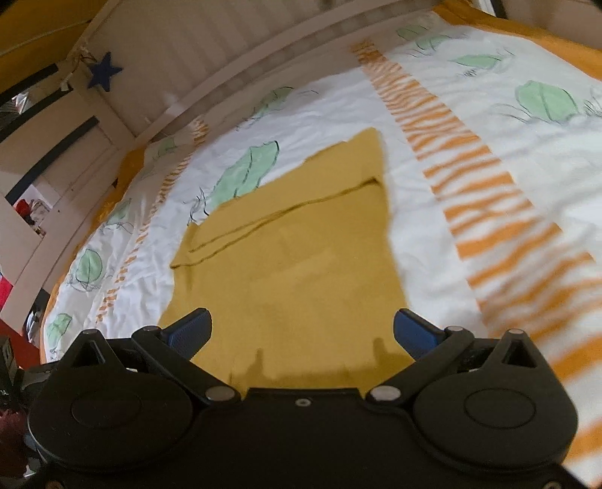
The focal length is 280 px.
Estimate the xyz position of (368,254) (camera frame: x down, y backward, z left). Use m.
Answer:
(0.007, -0.268, -0.061)

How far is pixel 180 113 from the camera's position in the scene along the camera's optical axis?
1.175m

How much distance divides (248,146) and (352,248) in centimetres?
57.1

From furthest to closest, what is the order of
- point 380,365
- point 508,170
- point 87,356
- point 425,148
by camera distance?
point 425,148 → point 508,170 → point 380,365 → point 87,356

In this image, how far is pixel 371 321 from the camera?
0.216 metres

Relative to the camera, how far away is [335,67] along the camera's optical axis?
2.835ft

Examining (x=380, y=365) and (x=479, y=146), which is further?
(x=479, y=146)

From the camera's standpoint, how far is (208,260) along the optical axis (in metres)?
0.445

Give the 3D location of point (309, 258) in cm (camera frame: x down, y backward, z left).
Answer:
(1.2, -31.3, -0.5)

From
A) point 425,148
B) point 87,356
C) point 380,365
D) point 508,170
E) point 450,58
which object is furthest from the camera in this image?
point 450,58

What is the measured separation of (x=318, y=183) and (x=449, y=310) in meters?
0.273

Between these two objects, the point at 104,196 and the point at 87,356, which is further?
the point at 104,196

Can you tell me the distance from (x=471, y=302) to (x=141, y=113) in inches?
63.08

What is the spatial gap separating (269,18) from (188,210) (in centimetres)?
91.7

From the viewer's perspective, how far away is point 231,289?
355mm

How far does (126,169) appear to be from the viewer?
1.154 metres

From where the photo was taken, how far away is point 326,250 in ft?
1.005

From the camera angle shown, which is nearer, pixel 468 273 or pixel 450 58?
pixel 468 273

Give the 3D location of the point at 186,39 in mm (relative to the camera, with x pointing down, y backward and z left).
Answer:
(-949, -936, 542)

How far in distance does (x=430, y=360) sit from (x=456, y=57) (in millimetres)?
688

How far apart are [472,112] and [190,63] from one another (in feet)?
4.057

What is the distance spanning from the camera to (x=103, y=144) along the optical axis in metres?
1.089

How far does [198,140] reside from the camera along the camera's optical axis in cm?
114.5
